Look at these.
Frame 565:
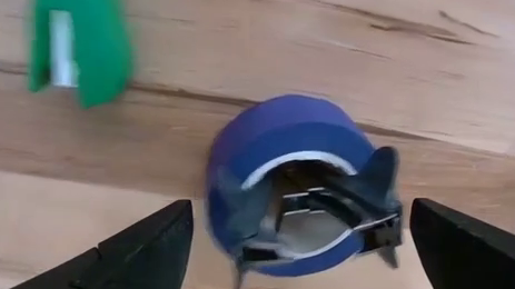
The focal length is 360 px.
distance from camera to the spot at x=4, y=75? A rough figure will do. ~11 cm
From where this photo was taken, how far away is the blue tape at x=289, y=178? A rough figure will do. ~12 cm
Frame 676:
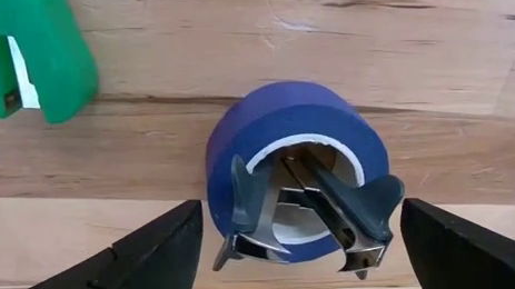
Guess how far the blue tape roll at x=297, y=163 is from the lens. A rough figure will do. ~12 cm
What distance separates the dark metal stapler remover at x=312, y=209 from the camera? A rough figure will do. ~11 cm
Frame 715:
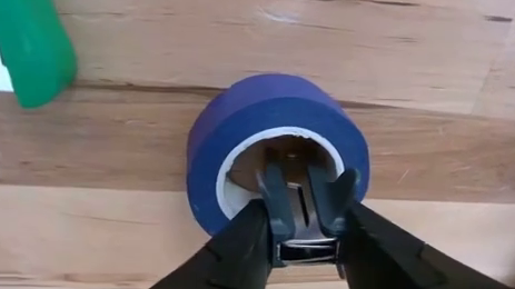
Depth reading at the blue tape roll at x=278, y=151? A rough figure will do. ~12 cm
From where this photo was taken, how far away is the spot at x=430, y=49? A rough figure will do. ~13 cm
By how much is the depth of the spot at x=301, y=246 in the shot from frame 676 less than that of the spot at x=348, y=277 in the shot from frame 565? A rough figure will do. 5 cm
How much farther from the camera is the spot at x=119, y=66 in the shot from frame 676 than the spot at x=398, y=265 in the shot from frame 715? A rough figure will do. 6 cm
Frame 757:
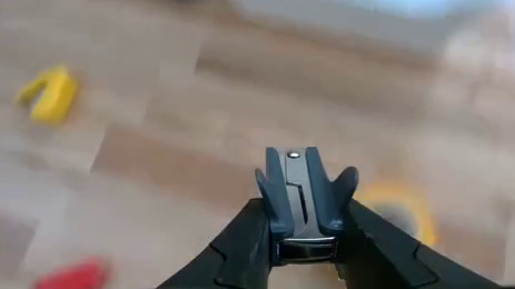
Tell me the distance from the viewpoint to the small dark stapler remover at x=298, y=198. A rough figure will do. ~10 cm
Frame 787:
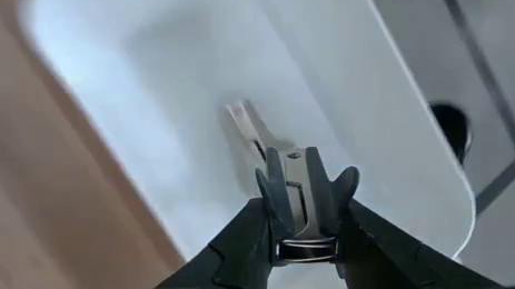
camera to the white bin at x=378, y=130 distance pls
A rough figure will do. ~21 cm
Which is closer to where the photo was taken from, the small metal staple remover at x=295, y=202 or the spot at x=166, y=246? the small metal staple remover at x=295, y=202
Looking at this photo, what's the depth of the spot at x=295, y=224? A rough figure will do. ~9 cm
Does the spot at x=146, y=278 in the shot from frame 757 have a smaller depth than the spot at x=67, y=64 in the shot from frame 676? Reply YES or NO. NO
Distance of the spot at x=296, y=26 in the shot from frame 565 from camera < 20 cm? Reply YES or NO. YES
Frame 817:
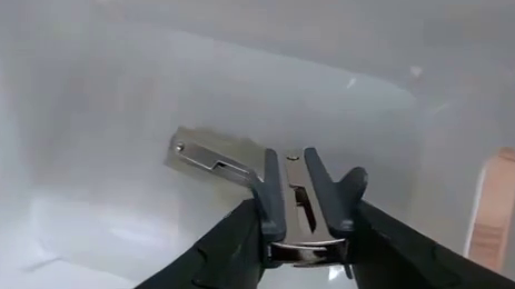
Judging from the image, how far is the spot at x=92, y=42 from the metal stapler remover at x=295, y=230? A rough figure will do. ~14 cm
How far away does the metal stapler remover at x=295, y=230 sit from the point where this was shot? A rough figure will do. ~10 cm
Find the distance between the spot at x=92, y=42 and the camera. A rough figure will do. ~18 cm
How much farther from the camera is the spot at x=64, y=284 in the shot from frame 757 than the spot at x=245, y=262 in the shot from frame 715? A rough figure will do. 15 cm
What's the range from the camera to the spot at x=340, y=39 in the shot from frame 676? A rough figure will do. ~12 cm
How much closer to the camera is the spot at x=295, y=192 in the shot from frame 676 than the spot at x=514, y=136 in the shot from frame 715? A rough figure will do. 4 cm
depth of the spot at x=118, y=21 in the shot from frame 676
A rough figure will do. ~11 cm
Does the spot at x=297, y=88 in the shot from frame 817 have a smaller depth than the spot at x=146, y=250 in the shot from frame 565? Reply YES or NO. NO
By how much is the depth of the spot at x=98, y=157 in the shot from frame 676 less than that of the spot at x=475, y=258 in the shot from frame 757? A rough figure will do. 10 cm
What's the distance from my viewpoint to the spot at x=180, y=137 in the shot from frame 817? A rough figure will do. ~18 cm
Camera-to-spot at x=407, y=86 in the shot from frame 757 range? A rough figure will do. ~27 cm
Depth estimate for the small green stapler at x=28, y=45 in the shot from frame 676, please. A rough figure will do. ~10 cm
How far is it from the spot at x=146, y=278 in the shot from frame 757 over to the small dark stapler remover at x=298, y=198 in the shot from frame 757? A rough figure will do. ~17 cm
